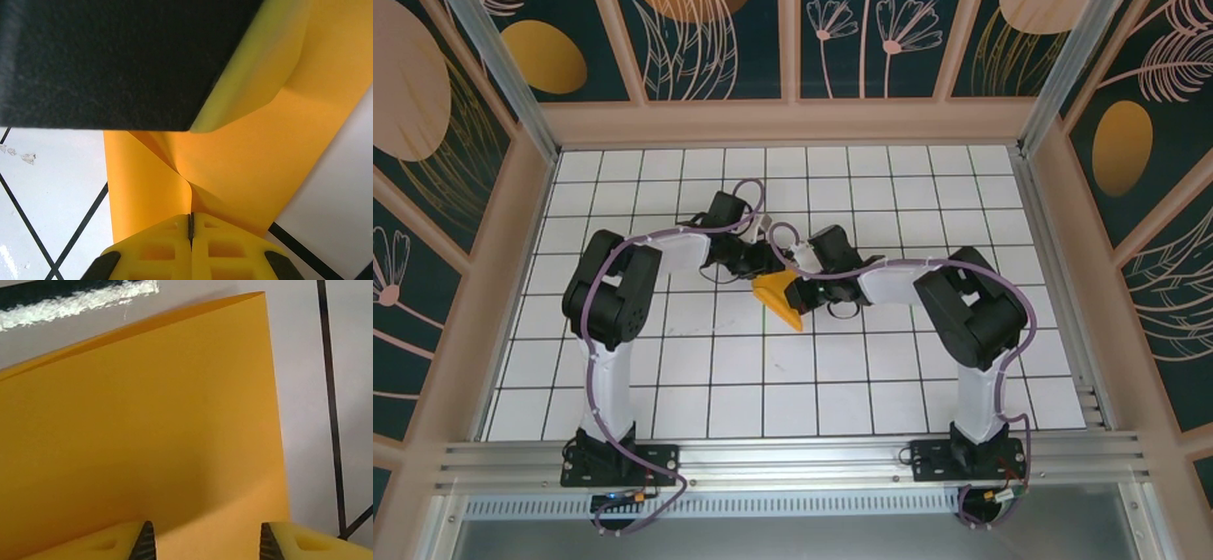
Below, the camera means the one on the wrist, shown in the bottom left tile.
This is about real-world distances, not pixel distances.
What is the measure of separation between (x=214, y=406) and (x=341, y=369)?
56 mm

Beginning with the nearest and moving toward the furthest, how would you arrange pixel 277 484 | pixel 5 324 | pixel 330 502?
pixel 5 324 < pixel 277 484 < pixel 330 502

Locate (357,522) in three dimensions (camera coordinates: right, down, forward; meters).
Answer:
(0.060, 0.036, 0.157)

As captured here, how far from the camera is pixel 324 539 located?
8.1cm

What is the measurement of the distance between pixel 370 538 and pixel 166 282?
12.8 cm

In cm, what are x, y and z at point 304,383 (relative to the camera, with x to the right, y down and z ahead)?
(3.3, -1.0, 12.4)

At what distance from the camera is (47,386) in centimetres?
7.6

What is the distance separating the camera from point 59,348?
0.257ft

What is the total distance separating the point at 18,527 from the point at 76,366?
0.095 ft

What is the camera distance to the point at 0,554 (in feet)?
0.25

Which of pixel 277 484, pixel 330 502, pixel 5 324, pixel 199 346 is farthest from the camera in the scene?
pixel 330 502

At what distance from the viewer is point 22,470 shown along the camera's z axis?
0.08 meters

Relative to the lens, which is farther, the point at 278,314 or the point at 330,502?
the point at 330,502

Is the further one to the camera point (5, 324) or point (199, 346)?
point (199, 346)

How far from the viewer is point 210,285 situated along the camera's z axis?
0.318 ft

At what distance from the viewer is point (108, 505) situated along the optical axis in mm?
88

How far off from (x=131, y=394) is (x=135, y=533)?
26mm

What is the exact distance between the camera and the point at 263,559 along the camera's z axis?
9.1 cm

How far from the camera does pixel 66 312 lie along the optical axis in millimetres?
78

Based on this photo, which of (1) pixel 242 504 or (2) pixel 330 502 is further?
(2) pixel 330 502

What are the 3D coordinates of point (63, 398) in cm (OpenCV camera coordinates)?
(-2.1, -0.4, 7.8)

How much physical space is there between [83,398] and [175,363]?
0.069 feet

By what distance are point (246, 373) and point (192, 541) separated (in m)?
0.04
